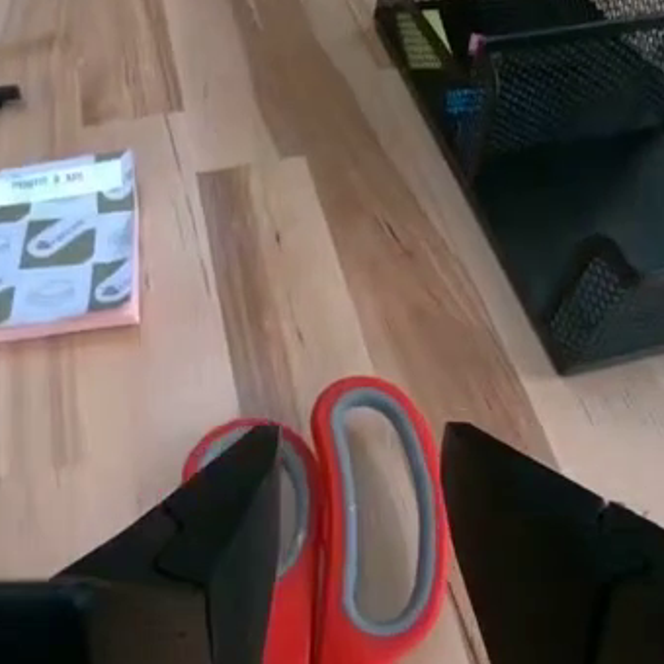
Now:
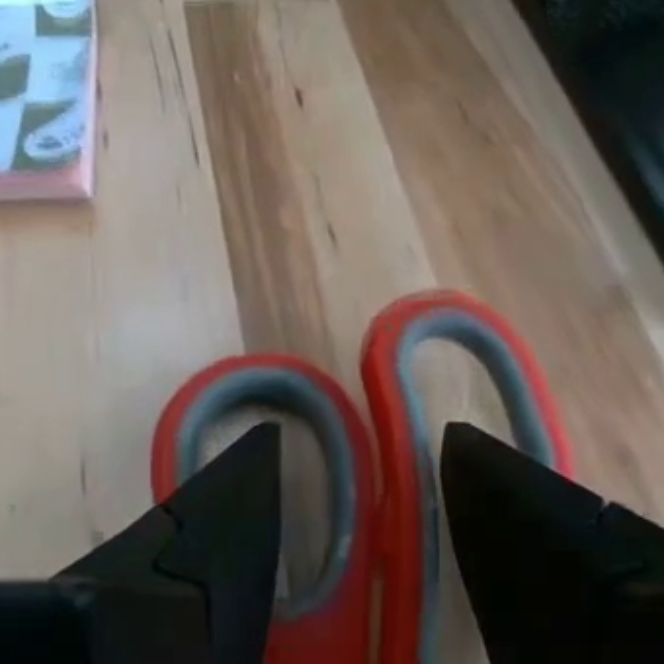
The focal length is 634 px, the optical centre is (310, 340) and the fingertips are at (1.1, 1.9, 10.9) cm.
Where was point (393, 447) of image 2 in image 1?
[331, 477]
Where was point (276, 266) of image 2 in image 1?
[261, 358]
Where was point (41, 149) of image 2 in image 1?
[106, 295]
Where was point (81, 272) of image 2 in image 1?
[133, 371]
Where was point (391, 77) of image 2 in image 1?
[343, 213]
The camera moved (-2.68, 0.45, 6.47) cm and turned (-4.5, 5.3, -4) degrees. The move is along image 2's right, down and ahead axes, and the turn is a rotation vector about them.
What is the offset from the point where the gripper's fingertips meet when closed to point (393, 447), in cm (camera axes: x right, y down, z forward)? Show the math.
In image 1: (331, 477)
Lens distortion: small
Without the rotation = (331, 477) rotated by (4.5, -5.3, 4) degrees = (265, 425)
Shift in x = 265 - 393 = -128 px
Pixels from centre = 265 - 310 = -45 px
Depth = (focal length * move right - pixels from centre * move ahead) / shift = (634 * (-2.68) - (-45) * 6.47) / (-128) = (-1699.12 - (-291.15)) / (-128) = -1407.97 / (-128) = 11.0 cm
Right of the camera = (x - centre x) * depth / focal length = (393 - 310) * 11.0 / 634 = 1.4 cm
Down from the camera = (y - centre y) * depth / focal length = (447 - 340) * 11.0 / 634 = 1.9 cm
Offset = (right, down, depth) - fingertips = (1.4, 1.9, 11.0) - (1.1, 1.9, 10.9) = (0.3, 0.0, 0.1) cm
Would the fingertips close on that exact spot? yes
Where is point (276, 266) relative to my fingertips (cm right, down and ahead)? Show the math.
In image 1: (261, 358)
Lens distortion: small
Without the rotation = (261, 358) rotated by (4.5, -5.3, 4) degrees = (202, 303)
Shift in x = 202 - 276 = -74 px
Pixels from centre = 202 - 310 = -108 px
Depth = (focal length * move right - pixels from centre * move ahead) / shift = (634 * (-2.68) - (-108) * 6.47) / (-74) = (-1699.12 - (-698.76)) / (-74) = -1000.36 / (-74) = 13.5 cm
Right of the camera = (x - centre x) * depth / focal length = (276 - 310) * 13.5 / 634 = -0.7 cm
Down from the camera = (y - centre y) * depth / focal length = (266 - 340) * 13.5 / 634 = -1.6 cm
Offset = (right, down, depth) - fingertips = (-0.7, -1.6, 13.5) - (1.1, 1.9, 10.9) = (-1.8, -3.5, 2.6) cm
Would the fingertips close on that exact spot? no
